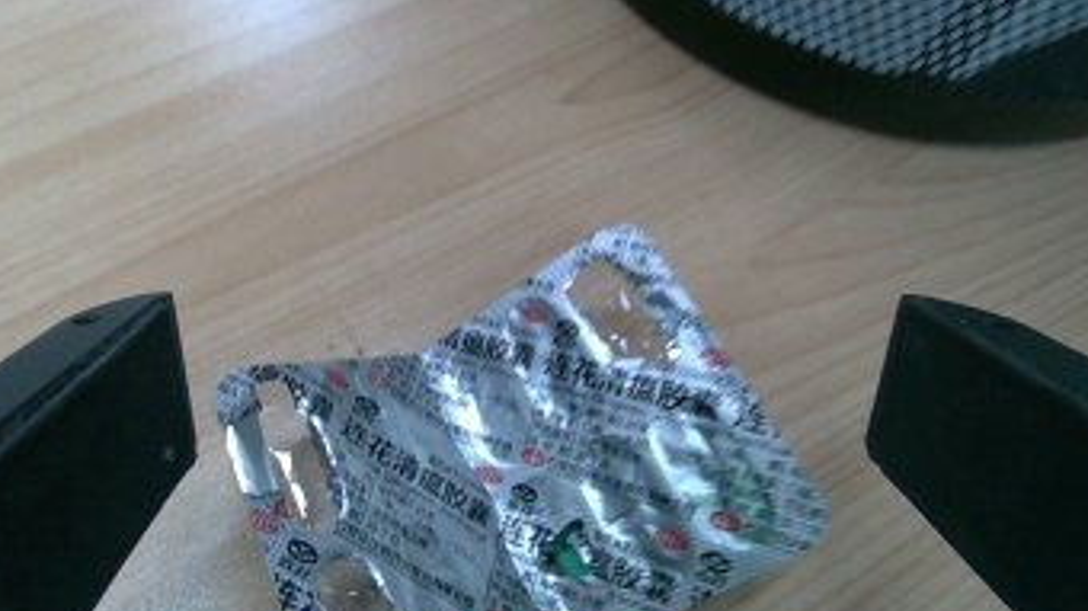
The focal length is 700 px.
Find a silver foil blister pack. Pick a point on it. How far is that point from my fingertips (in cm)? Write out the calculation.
Where the fingertips would meet: pixel (549, 366), depth ≈ 11.2 cm
Silver foil blister pack: pixel (523, 484), depth ≈ 11.3 cm
Forward = object depth - fingertip depth = 11.3 - 11.2 = 0.1 cm
Right of the fingertips ≈ -0.4 cm
Down from the fingertips ≈ 1.9 cm
Distance = √(forward² + right² + down²) = √(0.1² + (-0.4)² + 1.9²) = 1.9 cm
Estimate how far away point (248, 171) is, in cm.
14.7
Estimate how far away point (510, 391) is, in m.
0.12
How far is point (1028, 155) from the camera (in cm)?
15.7
